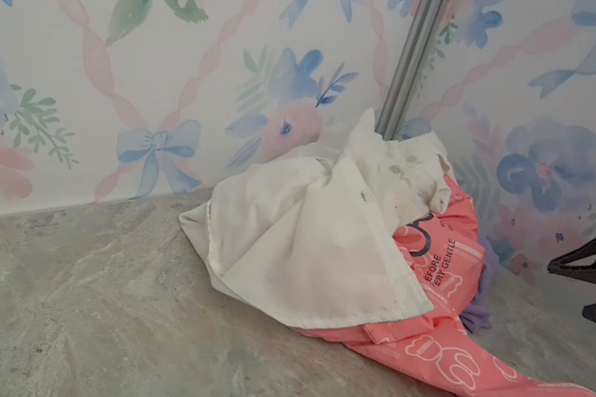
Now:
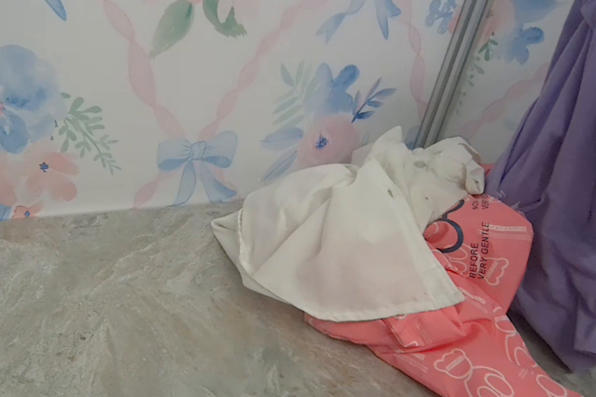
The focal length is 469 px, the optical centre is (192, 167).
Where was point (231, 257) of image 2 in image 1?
[200, 254]
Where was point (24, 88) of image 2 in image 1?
out of view
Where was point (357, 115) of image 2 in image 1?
[321, 100]
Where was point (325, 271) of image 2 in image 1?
[296, 274]
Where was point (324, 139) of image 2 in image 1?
[288, 125]
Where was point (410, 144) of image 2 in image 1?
[377, 131]
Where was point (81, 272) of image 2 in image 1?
[37, 277]
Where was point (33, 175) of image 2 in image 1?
out of view
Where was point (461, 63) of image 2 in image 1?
[422, 46]
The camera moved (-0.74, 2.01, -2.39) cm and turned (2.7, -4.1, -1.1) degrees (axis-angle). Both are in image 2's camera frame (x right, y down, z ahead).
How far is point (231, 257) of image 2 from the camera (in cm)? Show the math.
Match in image 1: (200, 254)
Lens distortion: small, but non-square pixels can throw off triangulation
Depth: about 61.1 cm
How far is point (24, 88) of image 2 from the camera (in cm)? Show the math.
Match in image 1: out of view, so can't triangulate
Depth: about 60.2 cm
